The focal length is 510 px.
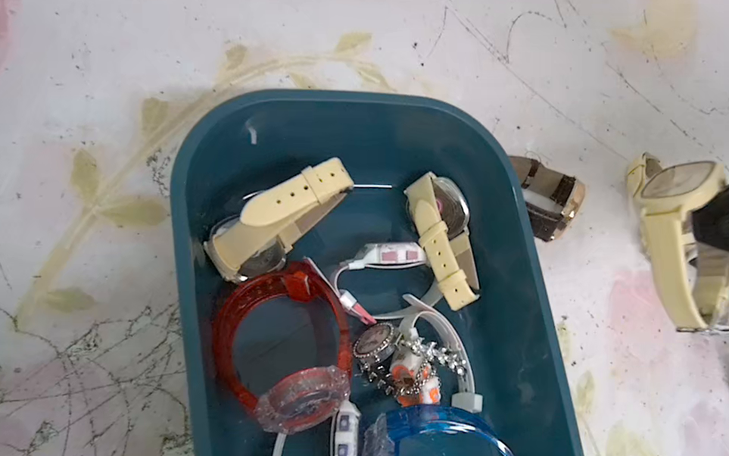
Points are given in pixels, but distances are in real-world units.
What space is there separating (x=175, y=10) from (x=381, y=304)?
19.3 centimetres

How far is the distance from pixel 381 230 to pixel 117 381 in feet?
0.49

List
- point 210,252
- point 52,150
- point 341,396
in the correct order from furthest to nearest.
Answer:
point 52,150 > point 210,252 > point 341,396

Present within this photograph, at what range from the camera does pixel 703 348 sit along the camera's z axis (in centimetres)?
33.8

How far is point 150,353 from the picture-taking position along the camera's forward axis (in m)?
0.26

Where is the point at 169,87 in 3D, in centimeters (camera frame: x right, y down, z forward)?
(-10.1, -6.8, 30.8)

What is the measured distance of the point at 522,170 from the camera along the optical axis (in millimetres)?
334

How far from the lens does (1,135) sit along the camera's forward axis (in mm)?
279

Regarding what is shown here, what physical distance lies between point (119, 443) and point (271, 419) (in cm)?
7.4

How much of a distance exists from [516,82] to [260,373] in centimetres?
26.2

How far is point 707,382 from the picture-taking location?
32.9cm

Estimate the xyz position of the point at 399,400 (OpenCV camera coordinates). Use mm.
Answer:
(19, 85, 258)

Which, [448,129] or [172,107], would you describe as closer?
[448,129]

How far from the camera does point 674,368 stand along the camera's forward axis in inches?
12.83

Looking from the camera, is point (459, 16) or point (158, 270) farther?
point (459, 16)

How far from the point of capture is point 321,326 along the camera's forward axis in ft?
0.91

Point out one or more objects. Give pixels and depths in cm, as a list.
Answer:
- storage box [550, 362]: 23.6 cm
- red watch [300, 402]: 21.8 cm

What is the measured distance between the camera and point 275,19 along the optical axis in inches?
13.45
